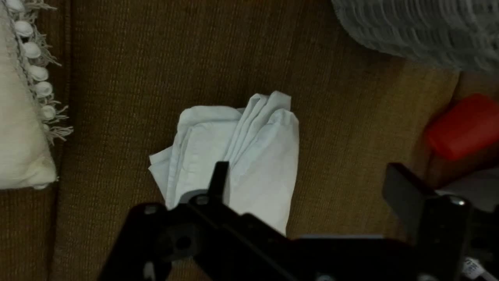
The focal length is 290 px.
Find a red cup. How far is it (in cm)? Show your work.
Pixel: (463, 132)
Endpoints: (455, 105), (476, 150)
Size in pixels = √((476 − 455)² + (150 − 105)²) = 50 px
Actual size ≈ 7.0 cm
Depth = focal length × actual size / size in pixels = 290 × 7.0 / 50 = 40.6 cm
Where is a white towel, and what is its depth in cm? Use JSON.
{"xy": [246, 137], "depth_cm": 30.6}
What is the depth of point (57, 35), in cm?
29.6
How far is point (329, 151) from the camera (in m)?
0.391
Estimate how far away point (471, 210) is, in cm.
11.0
